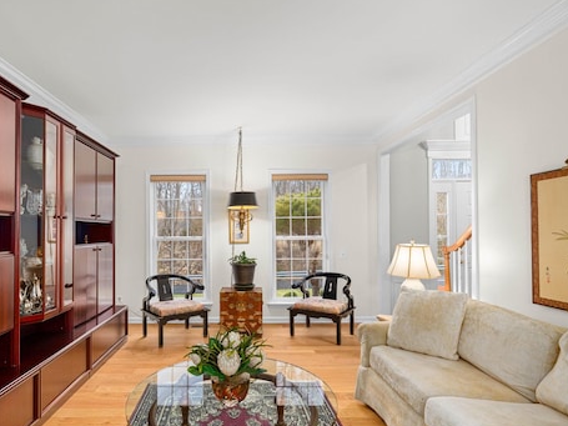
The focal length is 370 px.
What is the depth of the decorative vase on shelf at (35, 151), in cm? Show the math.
Edges: (35, 136), (34, 170)
Actual span ≈ 25.6 cm
Span in the image = √((35 - 34)² + (170 - 136)²) = 34 px
Depth = focal length · actual span / span in the image = 370 · 25.6 / 34 = 278.6 cm
